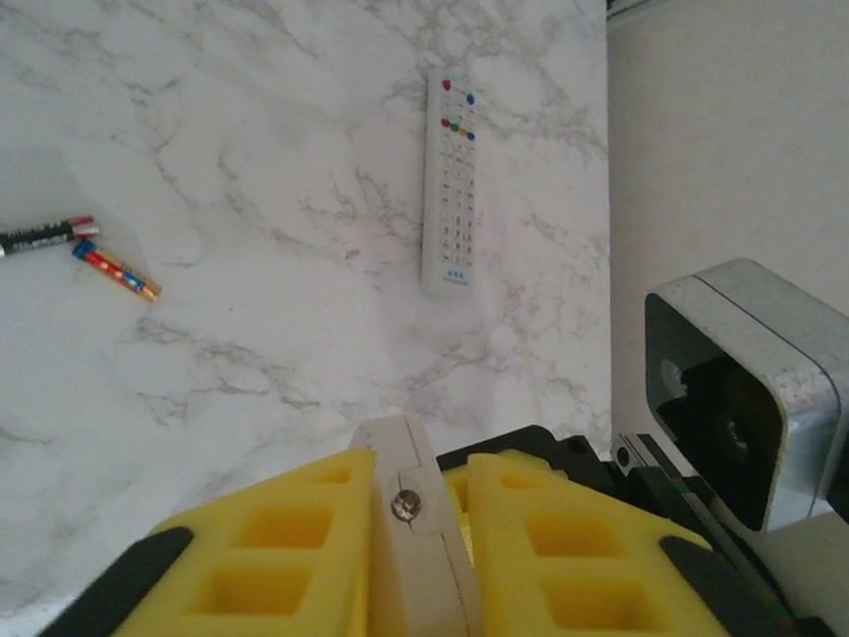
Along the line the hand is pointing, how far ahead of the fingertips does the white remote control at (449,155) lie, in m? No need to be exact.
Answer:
approximately 0.36 m
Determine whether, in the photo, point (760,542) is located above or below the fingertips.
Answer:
below
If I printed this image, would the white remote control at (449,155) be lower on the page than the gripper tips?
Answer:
no
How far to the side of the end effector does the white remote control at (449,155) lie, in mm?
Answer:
14 mm to the right
